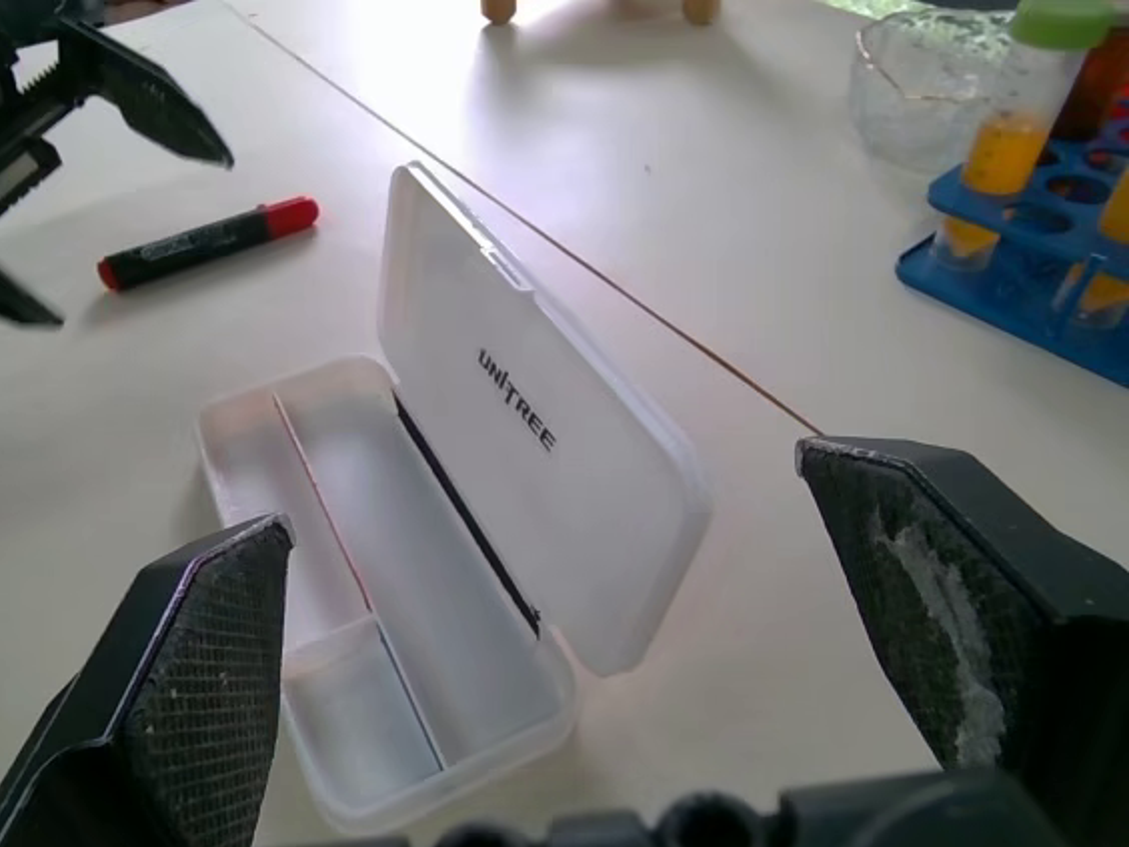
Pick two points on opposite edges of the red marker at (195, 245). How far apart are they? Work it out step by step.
True size ≈ 12.2 cm
Endpoints: (102, 277), (316, 206)
Size in pixels = sqrt((316 - 102)^2 + (277 - 206)^2) = 225 px
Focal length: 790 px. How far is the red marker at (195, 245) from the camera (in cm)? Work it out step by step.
Distance from the camera = focal length * true size / size in pixels = 790 * 12.2 / 225 = 42.8 cm
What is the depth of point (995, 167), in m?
0.354
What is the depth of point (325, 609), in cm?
27.8
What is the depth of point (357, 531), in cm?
30.1
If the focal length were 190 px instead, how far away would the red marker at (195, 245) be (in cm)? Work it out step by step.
Distance from the camera = focal length * true size / size in pixels = 190 * 12.2 / 225 = 10.3 cm
